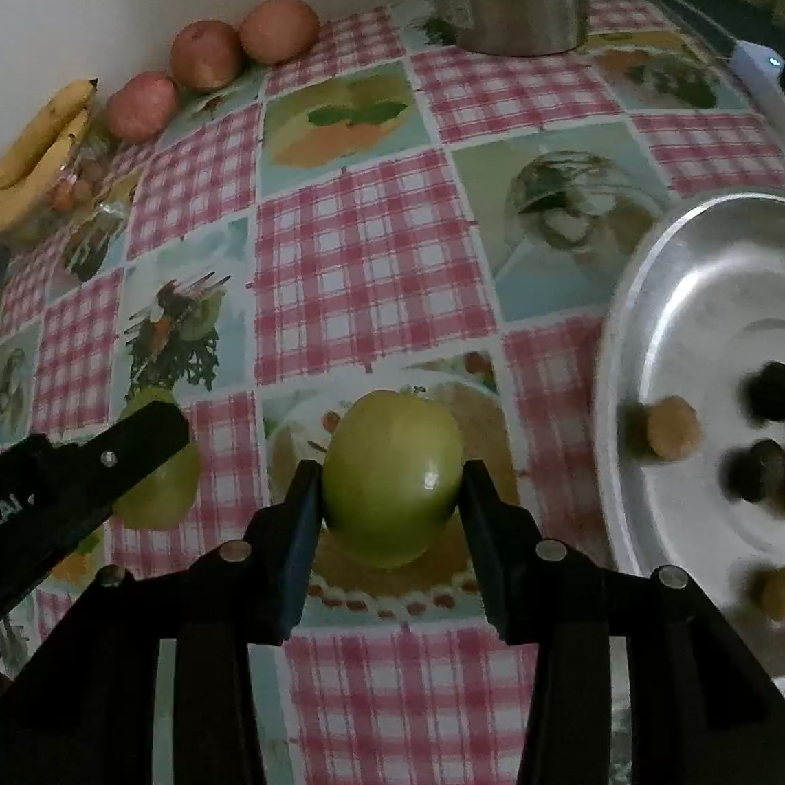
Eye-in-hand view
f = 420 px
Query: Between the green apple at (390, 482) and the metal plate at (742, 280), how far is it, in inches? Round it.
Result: 8
